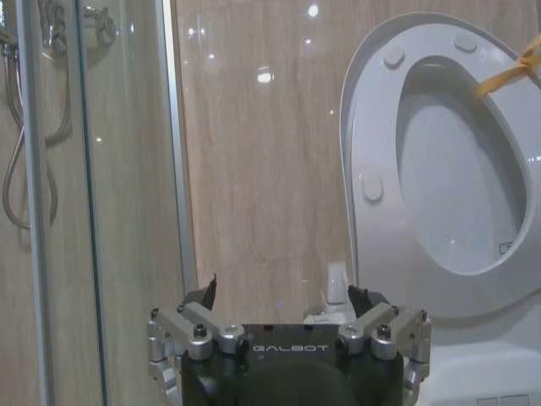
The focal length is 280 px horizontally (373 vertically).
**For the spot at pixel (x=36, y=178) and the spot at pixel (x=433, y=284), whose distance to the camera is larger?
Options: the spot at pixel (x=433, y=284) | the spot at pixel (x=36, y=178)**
the spot at pixel (x=433, y=284)

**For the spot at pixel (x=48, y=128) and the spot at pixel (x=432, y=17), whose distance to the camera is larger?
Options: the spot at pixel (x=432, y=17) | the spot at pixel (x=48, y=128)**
the spot at pixel (x=432, y=17)

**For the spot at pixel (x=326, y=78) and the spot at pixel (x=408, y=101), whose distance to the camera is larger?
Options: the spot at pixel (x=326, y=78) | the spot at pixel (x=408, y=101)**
the spot at pixel (x=326, y=78)

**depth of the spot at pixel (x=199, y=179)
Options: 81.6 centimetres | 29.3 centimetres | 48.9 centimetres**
81.6 centimetres

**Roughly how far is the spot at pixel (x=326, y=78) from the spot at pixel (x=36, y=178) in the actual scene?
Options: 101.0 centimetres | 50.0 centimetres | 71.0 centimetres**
71.0 centimetres

